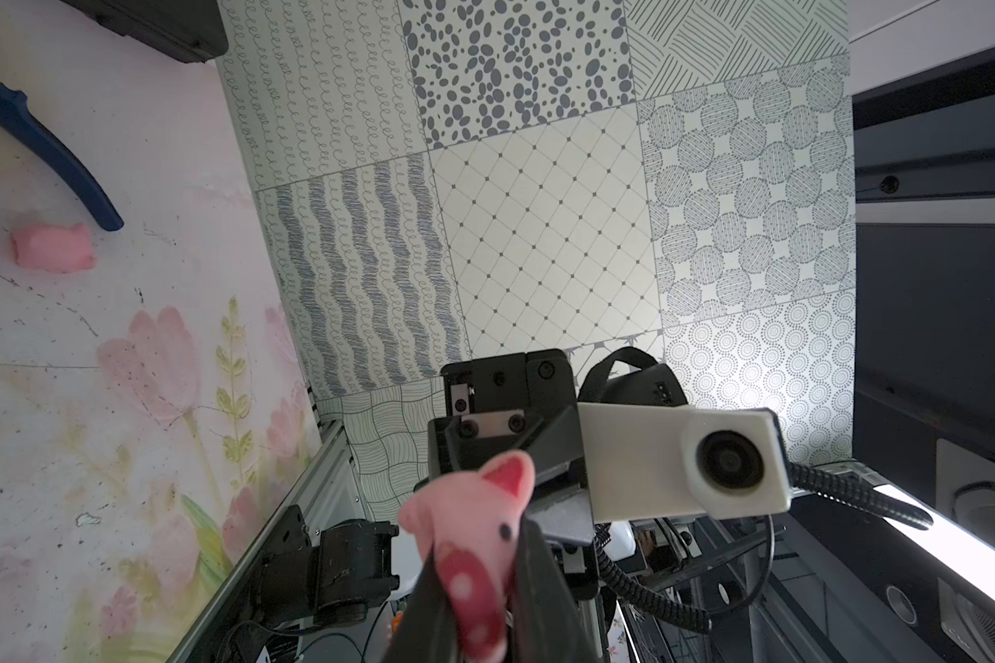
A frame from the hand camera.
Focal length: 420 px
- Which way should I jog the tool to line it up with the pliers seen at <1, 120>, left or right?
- Left.
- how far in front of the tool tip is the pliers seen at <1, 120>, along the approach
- The pliers seen at <1, 120> is 24.6 cm ahead.
